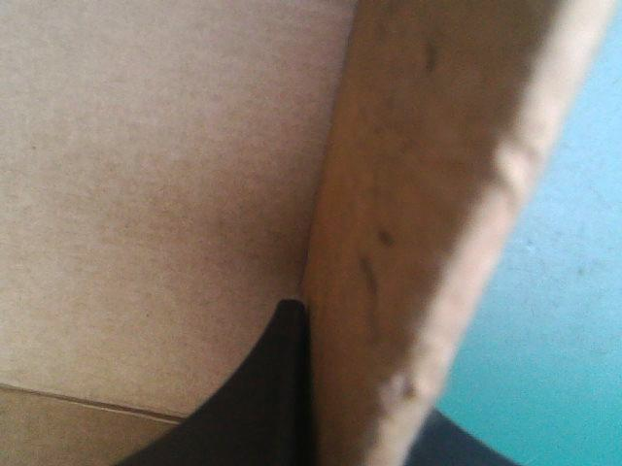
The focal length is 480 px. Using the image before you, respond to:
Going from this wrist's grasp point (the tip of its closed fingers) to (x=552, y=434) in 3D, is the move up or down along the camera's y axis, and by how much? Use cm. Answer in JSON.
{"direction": "down", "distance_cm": 5.4}

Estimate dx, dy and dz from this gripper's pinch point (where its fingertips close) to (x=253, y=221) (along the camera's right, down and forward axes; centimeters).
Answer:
(-2.1, -2.8, 4.2)

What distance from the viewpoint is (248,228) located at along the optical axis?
16.5cm

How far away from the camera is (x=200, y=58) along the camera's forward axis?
150 mm

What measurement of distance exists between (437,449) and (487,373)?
131 mm

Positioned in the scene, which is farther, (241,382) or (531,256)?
(531,256)

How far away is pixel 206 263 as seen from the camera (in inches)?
6.65

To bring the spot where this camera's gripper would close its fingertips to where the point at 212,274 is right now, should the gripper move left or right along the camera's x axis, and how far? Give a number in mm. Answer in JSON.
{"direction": "left", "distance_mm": 36}

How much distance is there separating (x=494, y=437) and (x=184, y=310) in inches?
5.04

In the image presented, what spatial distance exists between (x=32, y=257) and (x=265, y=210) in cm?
8.7

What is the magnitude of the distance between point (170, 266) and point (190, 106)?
0.057m

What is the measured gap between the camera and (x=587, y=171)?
159 mm

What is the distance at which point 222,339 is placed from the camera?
0.176 m

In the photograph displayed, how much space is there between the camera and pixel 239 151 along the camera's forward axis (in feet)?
0.518

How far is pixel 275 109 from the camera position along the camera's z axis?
0.503ft

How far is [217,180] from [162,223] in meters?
0.025

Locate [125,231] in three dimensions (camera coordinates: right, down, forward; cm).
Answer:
(-6.4, 0.7, 16.8)

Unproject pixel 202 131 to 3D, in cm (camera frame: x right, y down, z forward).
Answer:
(-3.5, -2.6, 15.7)

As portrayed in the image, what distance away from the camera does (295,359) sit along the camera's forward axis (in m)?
0.090

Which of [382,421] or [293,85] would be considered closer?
[382,421]

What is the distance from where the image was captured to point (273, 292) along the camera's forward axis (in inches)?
6.70

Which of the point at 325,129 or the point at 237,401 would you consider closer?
the point at 237,401

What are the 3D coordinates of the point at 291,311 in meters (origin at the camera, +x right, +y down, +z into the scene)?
(-0.004, 0.023, 0.111)

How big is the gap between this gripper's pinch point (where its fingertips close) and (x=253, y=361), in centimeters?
3.6

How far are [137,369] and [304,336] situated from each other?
0.106 meters
